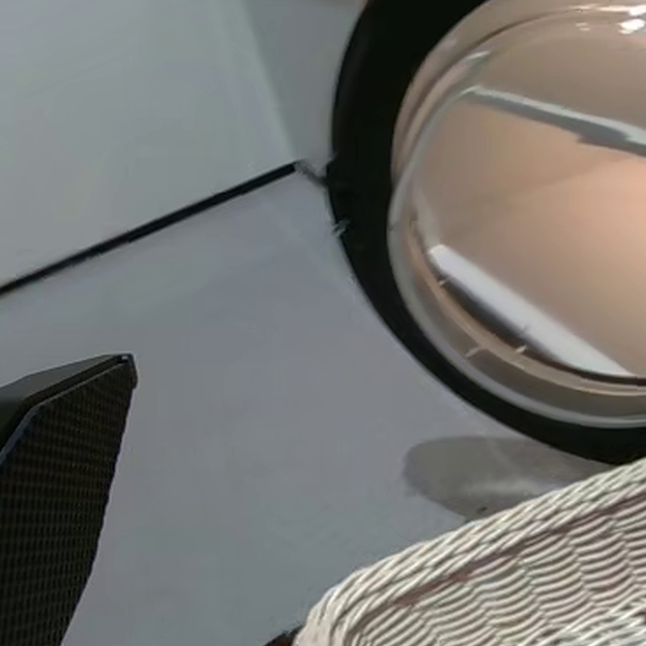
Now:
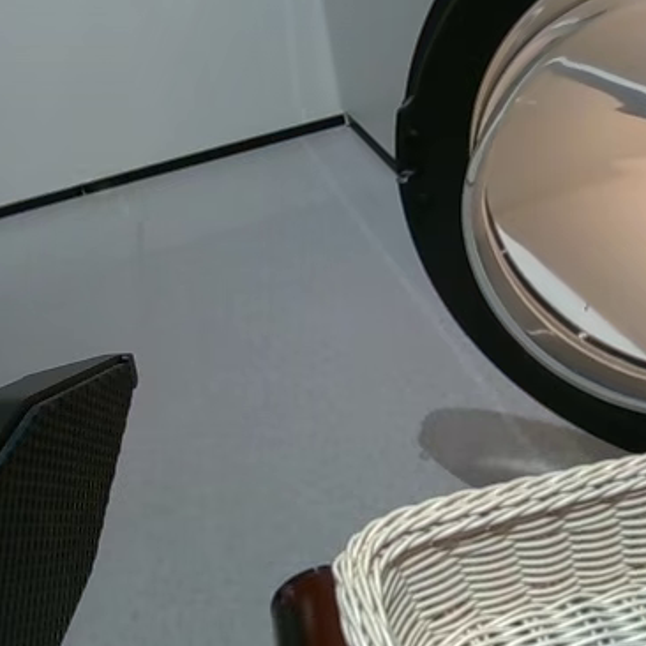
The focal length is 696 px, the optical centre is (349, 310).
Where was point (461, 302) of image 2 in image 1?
[414, 342]
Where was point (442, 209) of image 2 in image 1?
[380, 255]
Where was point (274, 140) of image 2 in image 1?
[230, 195]
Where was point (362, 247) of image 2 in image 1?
[327, 290]
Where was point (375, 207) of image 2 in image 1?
[335, 248]
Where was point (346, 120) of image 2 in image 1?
[297, 168]
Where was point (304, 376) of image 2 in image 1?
[284, 428]
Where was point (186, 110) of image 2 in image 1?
[139, 178]
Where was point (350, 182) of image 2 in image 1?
[308, 227]
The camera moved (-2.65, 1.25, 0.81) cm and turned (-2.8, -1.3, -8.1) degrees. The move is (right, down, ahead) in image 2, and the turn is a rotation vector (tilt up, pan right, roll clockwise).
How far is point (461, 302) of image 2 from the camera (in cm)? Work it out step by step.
Same point in image 1: (414, 342)
Lens distortion: small
Corrected for the turn = (414, 342) rotated by (2.8, 1.3, 8.1) degrees = (427, 318)
Shift in x = 427 - 461 = -34 px
Pixels from centre = 427 - 349 = 78 px
Depth = (focal length · move right - pixels from centre · move ahead) / shift = (696 · (-2.65) - 78 · 0.81) / (-34) = (-1844.4 - 63.18) / (-34) = -1907.58 / (-34) = 56.1 cm
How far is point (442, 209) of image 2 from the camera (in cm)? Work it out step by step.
Same point in image 1: (380, 255)
Lens distortion: small
Corrected for the turn = (380, 255) rotated by (2.8, 1.3, 8.1) degrees = (406, 227)
Shift in x = 406 - 442 = -36 px
Pixels from centre = 406 - 349 = 57 px
Depth = (focal length · move right - pixels from centre · move ahead) / shift = (696 · (-2.65) - 57 · 0.81) / (-36) = (-1844.4 - 46.17) / (-36) = -1890.57 / (-36) = 52.5 cm
